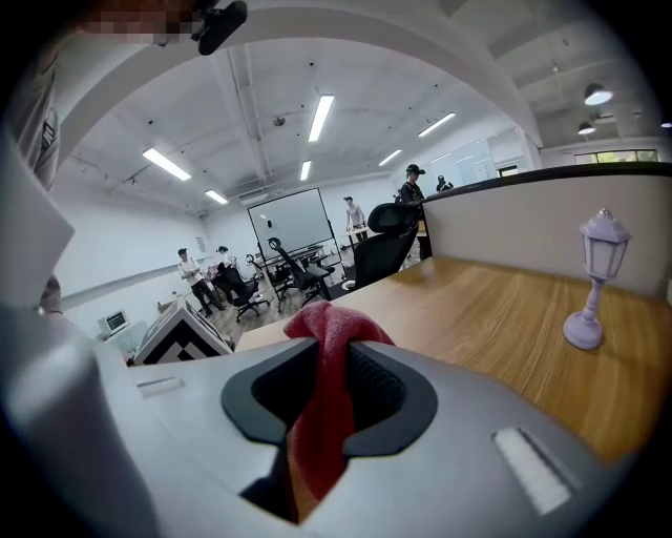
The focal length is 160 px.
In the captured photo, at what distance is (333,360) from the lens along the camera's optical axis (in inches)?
3.67

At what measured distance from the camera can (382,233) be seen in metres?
0.730

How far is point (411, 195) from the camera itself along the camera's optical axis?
198.2 cm

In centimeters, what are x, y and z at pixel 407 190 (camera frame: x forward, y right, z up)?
(198.6, 100.4, 101.3)

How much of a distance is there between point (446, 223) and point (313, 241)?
2259 mm

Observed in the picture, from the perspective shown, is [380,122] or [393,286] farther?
[380,122]

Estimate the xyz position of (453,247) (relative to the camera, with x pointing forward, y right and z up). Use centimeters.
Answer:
(54.0, 46.1, 6.3)

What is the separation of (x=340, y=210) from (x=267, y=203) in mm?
3666

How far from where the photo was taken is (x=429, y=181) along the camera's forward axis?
4.815 meters

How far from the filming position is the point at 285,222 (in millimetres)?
2485

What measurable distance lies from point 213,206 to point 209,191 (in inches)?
80.05

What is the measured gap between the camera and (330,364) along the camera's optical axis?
0.093 m

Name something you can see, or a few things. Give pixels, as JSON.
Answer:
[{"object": "purple lantern-shaped ornament", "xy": [595, 277]}, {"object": "red cloth", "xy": [320, 409]}]

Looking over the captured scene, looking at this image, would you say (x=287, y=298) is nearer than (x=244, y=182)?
Yes

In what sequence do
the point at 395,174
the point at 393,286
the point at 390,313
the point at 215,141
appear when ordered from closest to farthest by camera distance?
the point at 390,313, the point at 393,286, the point at 215,141, the point at 395,174

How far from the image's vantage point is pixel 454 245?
0.531 metres

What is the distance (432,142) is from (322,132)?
11.911 ft

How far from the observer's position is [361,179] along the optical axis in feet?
18.377
